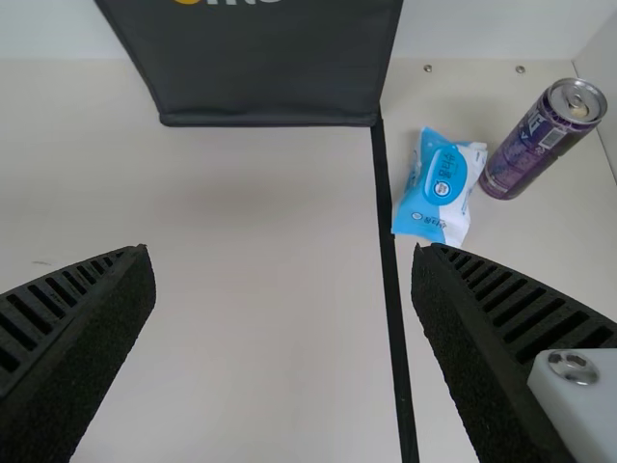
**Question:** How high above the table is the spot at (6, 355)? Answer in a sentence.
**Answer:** Its height is 35.2 cm.

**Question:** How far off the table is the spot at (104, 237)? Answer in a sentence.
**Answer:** Its height is 0.0 cm.

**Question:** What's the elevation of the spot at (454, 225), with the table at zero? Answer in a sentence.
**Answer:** Its height is 4.2 cm.

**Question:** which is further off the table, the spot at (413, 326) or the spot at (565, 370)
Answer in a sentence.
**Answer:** It's the spot at (565, 370).

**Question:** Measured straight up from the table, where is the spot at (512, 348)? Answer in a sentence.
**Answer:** Its height is 35.2 cm.

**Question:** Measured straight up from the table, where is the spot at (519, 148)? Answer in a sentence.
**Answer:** It's 9.0 cm up.

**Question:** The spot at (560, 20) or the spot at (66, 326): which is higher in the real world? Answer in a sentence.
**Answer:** It's the spot at (66, 326).

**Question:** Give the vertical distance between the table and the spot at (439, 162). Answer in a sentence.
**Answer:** It's 5.7 cm up.

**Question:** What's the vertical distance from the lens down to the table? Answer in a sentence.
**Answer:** It's 42.6 cm up.

